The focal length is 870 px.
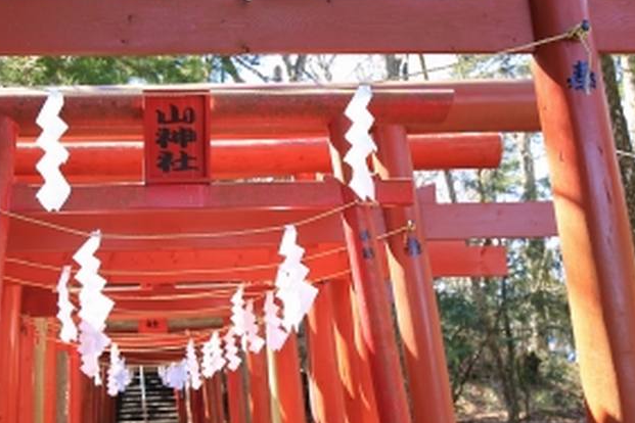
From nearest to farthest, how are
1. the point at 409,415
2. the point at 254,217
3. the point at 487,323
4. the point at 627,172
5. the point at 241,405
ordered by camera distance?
the point at 409,415 < the point at 254,217 < the point at 627,172 < the point at 487,323 < the point at 241,405

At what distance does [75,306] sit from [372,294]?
4.25 m

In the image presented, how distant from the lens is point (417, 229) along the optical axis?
628 centimetres

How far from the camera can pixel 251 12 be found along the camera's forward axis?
397cm

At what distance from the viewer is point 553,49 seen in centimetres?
416

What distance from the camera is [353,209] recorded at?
5.99 m

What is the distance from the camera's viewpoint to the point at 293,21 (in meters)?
3.99

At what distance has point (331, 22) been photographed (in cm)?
403

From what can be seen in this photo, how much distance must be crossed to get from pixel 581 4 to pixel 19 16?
2.55 m

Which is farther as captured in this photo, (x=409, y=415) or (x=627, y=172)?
(x=627, y=172)

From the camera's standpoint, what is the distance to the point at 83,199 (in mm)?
6089

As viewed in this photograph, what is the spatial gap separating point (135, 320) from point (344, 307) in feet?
23.1

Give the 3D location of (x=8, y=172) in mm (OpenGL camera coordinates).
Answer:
(-2064, 265, -5582)

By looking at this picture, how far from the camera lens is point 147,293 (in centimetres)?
1067

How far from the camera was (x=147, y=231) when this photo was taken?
23.2 ft

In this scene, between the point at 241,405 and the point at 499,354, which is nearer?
the point at 499,354

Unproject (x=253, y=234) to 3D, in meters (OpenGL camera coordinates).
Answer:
(-0.57, -0.20, -7.56)

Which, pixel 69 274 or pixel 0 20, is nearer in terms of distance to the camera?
pixel 0 20

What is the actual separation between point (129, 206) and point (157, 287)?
5.32 metres

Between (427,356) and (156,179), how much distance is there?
2251 mm

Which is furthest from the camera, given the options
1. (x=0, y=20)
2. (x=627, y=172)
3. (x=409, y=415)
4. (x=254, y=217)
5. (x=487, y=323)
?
(x=487, y=323)

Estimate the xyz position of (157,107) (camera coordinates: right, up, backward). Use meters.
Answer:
(-1.00, 0.65, -5.35)

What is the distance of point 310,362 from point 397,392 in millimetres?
4621
